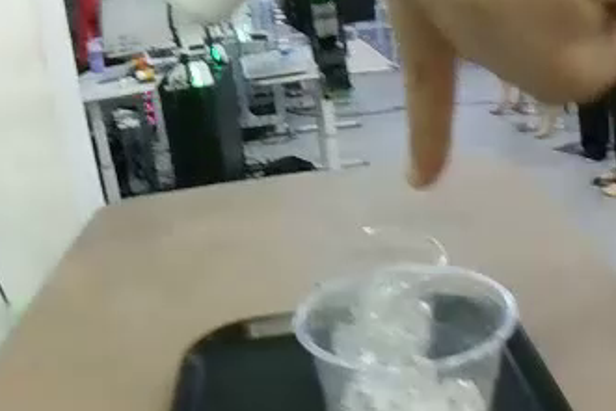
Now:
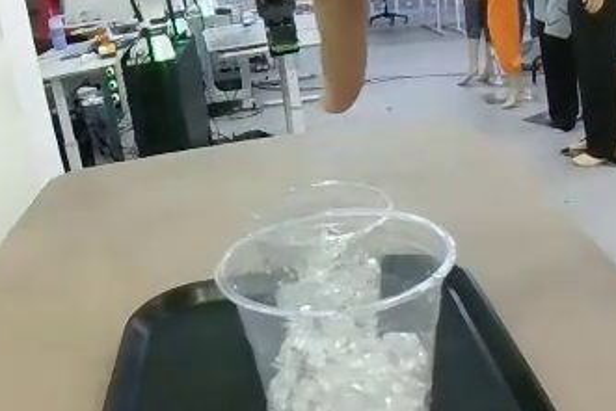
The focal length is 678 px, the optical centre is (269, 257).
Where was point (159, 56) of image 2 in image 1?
[197, 82]
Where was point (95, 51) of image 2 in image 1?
[133, 75]
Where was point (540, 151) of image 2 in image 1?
[572, 181]
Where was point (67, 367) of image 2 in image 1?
[124, 397]
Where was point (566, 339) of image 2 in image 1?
[604, 380]
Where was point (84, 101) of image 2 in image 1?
[120, 124]
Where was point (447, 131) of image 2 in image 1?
[487, 169]
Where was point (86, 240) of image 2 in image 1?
[136, 271]
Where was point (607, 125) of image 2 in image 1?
out of view
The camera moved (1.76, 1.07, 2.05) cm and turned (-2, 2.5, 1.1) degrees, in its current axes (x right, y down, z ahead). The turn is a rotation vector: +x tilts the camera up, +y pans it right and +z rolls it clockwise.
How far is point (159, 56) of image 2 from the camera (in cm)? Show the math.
Match in image 1: (197, 82)
Lens distortion: too large to triangulate
Depth ≈ 304.0 cm
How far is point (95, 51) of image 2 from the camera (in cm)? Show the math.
Match in image 1: (133, 75)
Lens distortion: too large to triangulate
Depth ≈ 309.7 cm
